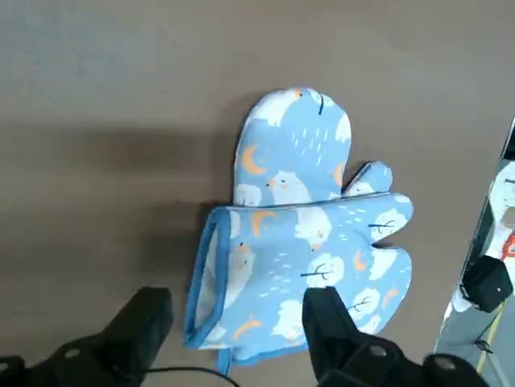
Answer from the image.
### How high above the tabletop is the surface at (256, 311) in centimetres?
5 centimetres

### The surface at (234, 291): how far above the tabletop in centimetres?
5 centimetres

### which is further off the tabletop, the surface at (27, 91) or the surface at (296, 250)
the surface at (296, 250)

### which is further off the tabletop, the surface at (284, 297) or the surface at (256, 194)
the surface at (284, 297)

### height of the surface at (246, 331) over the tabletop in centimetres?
5 centimetres

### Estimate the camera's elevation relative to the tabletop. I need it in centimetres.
24 centimetres

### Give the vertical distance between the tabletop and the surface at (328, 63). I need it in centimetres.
0 centimetres

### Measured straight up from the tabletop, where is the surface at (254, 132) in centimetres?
2 centimetres

